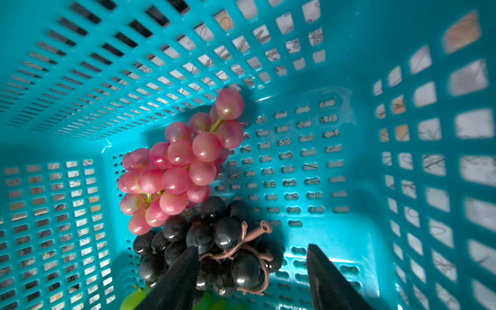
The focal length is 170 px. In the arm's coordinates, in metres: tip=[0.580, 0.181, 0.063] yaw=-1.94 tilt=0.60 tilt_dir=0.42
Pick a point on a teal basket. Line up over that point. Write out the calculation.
Teal basket: at (348, 66)
Going straight down, the gripper lands at: (275, 224)
Offset right in the image ≈ 0.046 m
Offset up in the image ≈ 0.100 m
Image right, in the arm's axes = (cos(yaw), sin(yaw)) = (cos(-1.94), sin(-1.94)) = (-0.361, -0.933)
Image up, in the arm's axes = (-sin(yaw), cos(yaw)) = (0.933, -0.361)
Move = offset right × image right + offset up × image up = 0.046 × (-0.361, -0.933) + 0.100 × (0.933, -0.361) = (0.077, -0.079) m
Target = tip + move = (0.580, 0.181) + (0.077, -0.079) = (0.657, 0.102) m
Length of the move = √(0.077² + (-0.079)²) = 0.110 m
Already lined up (within 0.02 m)? 0.110 ≥ 0.02, so no
